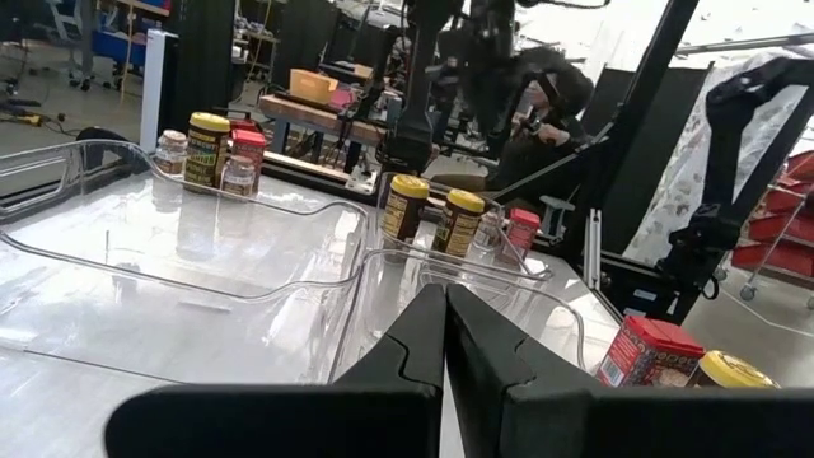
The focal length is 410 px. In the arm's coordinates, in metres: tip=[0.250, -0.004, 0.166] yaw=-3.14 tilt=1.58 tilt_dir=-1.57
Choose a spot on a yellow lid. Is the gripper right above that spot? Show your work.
Yellow lid: at (411, 186)
Spot straight below the gripper: below the image
Gap right in the image: about 0.010 m
Gap up in the image: about 0.429 m
Image right, in the arm's axes = (cos(yaw), sin(yaw)) = (cos(-3.14), sin(-3.14)) = (-1.000, -0.002)
Image up, in the arm's axes = (-sin(yaw), cos(yaw)) = (0.002, -1.000)
Move = gap right * image right + gap up * image up = 0.010 * (-1.000, -0.002) + 0.429 * (0.002, -1.000) = (-0.009, -0.429) m
Goal = tip + move = (0.250, -0.004) + (-0.009, -0.429) = (0.241, -0.433) m
Length of the move = sqrt((-0.009)^2 + (-0.429)^2) = 0.429 m
Lined up (within 0.02 m)? 0.429 >= 0.02, so no
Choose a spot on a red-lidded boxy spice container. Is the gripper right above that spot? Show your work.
Red-lidded boxy spice container: at (654, 347)
Spot straight below the gripper: below the image
Gap right in the image: about 0.250 m
Gap up in the image: about 0.220 m
Image right, in the arm's axes = (cos(yaw), sin(yaw)) = (cos(-3.14), sin(-3.14)) = (-1.000, -0.002)
Image up, in the arm's axes = (-sin(yaw), cos(yaw)) = (0.002, -1.000)
Move = gap right * image right + gap up * image up = 0.250 * (-1.000, -0.002) + 0.220 * (0.002, -1.000) = (-0.250, -0.221) m
Goal = tip + move = (0.250, -0.004) + (-0.250, -0.221) = (0.000, -0.225) m
Length of the move = sqrt((-0.250)^2 + (-0.221)^2) = 0.334 m
Lined up (within 0.02 m)? 0.334 >= 0.02, so no
